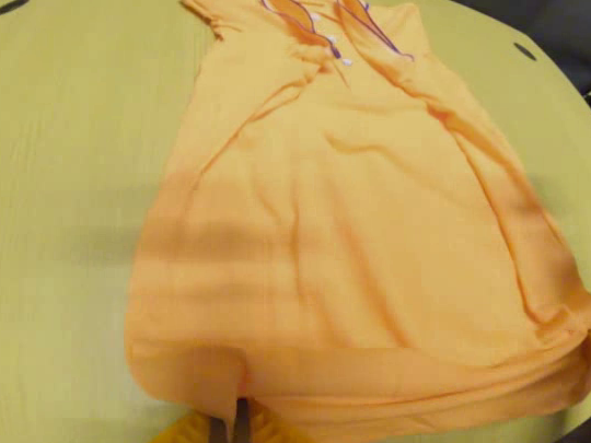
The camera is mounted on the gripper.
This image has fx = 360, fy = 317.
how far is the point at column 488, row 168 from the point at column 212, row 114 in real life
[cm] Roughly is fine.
23
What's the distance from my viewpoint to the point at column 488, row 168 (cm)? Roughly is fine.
27
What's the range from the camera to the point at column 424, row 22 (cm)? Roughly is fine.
42
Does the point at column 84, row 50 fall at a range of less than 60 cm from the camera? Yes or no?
Yes
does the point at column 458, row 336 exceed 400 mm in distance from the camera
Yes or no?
No
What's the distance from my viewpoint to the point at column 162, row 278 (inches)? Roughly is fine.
7
